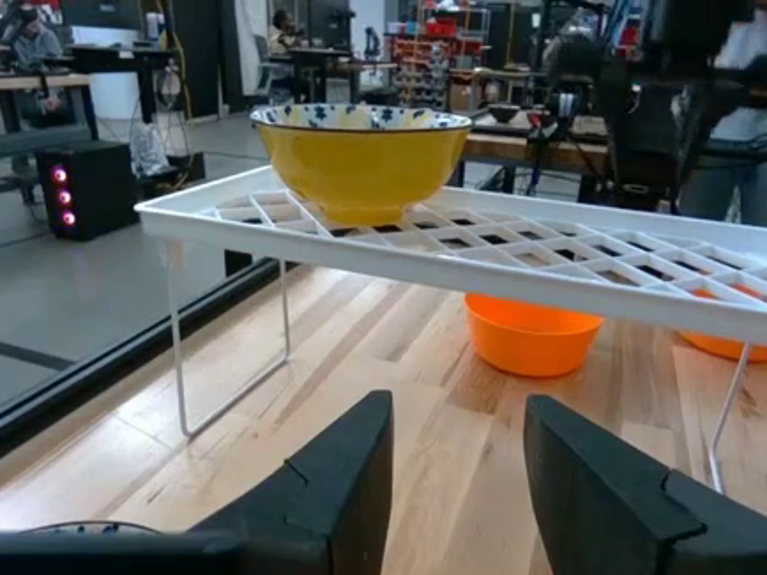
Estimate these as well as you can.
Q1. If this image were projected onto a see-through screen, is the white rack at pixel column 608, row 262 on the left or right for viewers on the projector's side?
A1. right

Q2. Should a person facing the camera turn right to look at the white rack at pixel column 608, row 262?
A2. no

